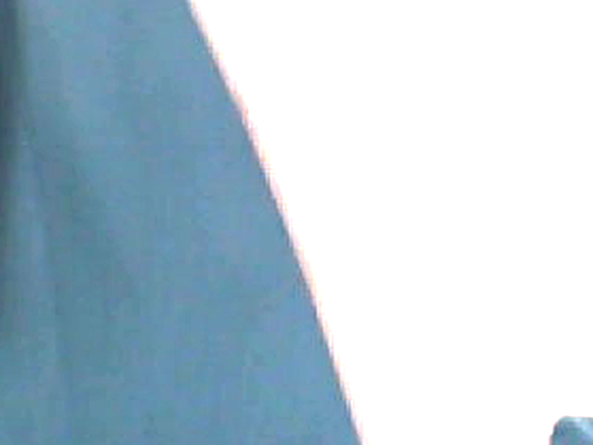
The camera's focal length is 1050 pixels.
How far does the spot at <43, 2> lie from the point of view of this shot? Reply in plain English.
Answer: The range from the camera to the spot at <43, 2> is 69.6 cm.
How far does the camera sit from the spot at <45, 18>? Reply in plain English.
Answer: The range from the camera to the spot at <45, 18> is 68.4 cm.
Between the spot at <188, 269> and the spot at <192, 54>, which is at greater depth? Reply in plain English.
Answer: In this photo, of the spot at <188, 269> and the spot at <192, 54>, the more distant one is the spot at <192, 54>.
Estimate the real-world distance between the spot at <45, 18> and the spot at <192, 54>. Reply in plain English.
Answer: Straight-line distance, the spot at <45, 18> to the spot at <192, 54>: 10.7 cm.
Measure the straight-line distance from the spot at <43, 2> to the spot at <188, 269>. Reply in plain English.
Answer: From the spot at <43, 2> to the spot at <188, 269> it is 26.7 cm.
